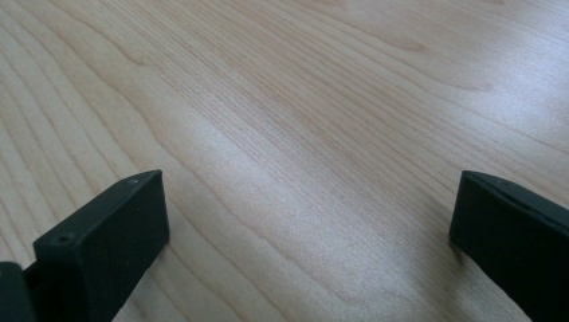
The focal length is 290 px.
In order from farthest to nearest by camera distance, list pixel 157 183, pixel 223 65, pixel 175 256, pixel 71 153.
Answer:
pixel 223 65
pixel 71 153
pixel 175 256
pixel 157 183

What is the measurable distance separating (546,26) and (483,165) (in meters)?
0.115

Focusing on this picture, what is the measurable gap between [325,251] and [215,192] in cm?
5.5

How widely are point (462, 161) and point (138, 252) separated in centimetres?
13.8

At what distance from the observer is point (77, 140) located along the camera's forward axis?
14.7cm

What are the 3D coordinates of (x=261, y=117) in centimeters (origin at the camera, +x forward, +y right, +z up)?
(15.1, -1.2, 2.2)

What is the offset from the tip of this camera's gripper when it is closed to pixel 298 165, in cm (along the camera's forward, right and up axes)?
(2.5, -0.2, 0.4)

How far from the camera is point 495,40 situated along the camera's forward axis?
17.2cm

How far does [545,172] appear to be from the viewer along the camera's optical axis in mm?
133

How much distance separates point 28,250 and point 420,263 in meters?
0.162

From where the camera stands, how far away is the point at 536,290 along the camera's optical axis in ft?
0.216

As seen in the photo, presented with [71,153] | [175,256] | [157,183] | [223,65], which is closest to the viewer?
[157,183]

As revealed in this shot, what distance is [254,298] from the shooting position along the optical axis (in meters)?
0.111

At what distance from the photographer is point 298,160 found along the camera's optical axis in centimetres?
13.8

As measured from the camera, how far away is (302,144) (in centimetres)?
14.3

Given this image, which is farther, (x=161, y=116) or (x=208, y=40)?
(x=208, y=40)

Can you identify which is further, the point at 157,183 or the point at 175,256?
the point at 175,256

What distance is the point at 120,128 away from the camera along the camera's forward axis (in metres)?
0.150

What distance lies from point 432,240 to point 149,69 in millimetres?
171

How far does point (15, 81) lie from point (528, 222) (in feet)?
0.791

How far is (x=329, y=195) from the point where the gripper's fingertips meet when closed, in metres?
0.023

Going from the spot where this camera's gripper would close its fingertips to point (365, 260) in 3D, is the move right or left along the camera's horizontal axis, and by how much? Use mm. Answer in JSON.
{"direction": "right", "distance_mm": 24}

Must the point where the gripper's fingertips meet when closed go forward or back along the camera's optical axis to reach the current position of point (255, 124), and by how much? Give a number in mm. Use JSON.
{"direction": "forward", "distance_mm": 36}

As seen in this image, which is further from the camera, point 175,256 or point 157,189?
point 175,256

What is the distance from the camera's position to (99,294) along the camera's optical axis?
62 mm

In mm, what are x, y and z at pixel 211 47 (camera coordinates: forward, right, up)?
(176, -44, 68)

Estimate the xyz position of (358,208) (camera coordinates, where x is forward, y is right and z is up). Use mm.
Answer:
(127, 33, -21)
